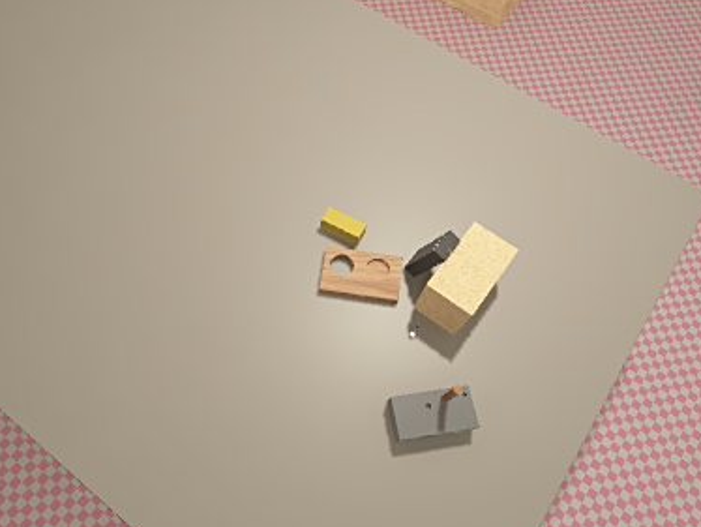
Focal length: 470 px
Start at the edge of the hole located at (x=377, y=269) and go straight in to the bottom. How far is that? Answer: 0.7 centimetres
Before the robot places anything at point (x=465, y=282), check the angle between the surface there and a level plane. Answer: 0 degrees
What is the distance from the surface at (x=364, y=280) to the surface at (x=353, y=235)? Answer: 7.5 centimetres
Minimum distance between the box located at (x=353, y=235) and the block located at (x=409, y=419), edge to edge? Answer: 25.2 centimetres
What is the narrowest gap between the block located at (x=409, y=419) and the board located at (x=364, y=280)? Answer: 14.4 centimetres
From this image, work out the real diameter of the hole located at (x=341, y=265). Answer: 3.8 centimetres
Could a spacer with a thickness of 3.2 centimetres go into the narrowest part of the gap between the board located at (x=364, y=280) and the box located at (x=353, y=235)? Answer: nope
